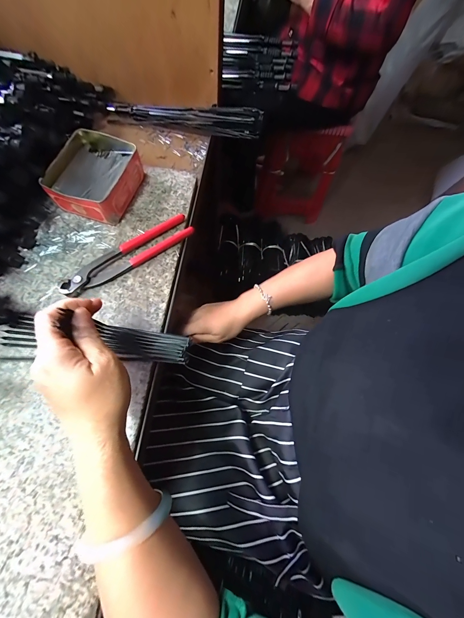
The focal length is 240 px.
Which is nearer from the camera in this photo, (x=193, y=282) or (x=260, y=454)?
(x=260, y=454)

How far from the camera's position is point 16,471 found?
26.6cm

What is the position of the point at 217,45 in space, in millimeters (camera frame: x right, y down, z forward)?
(-23, -422, 391)

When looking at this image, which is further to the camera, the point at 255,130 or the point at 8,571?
the point at 255,130

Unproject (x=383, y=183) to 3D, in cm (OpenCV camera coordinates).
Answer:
(104.3, -86.4, 168.5)

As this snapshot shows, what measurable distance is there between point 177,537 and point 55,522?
0.483 feet

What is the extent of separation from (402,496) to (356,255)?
0.293m

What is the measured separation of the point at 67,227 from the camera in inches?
14.39

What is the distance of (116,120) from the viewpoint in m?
0.476

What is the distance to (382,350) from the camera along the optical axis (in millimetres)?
238

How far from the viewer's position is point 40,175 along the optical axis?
33.0 centimetres

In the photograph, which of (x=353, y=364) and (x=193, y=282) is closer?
(x=353, y=364)

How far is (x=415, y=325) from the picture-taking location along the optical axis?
0.223 m

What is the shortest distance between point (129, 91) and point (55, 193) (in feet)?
1.012

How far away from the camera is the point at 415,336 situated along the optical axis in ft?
0.712

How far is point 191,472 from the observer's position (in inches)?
15.66

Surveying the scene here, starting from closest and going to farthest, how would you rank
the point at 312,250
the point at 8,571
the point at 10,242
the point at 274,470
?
1. the point at 8,571
2. the point at 10,242
3. the point at 274,470
4. the point at 312,250

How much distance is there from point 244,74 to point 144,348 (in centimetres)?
54.6

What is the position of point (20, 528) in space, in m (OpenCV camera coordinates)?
(-0.216, 0.225, 0.251)

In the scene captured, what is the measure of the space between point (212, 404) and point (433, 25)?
2166 mm

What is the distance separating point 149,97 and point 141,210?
0.282 metres

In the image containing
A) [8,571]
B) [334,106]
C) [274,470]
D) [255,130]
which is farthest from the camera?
[334,106]

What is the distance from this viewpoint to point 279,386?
0.427m
